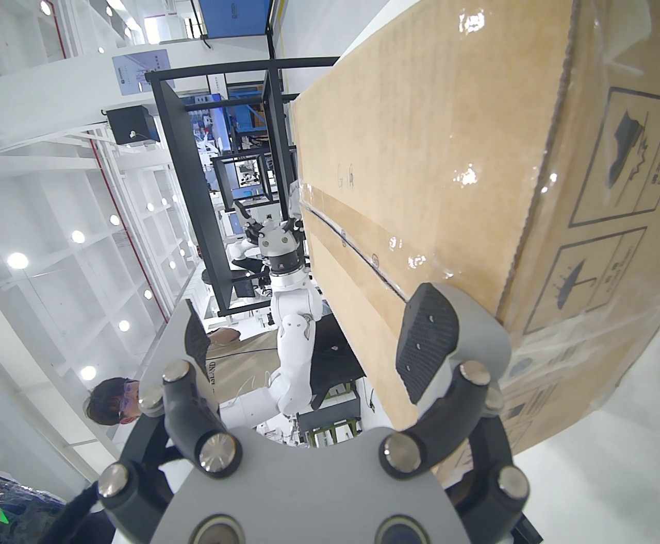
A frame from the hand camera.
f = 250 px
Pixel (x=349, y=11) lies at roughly 1.36 meters from the camera.
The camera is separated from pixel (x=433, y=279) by 0.10 meters.
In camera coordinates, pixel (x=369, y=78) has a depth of 0.11 meters.
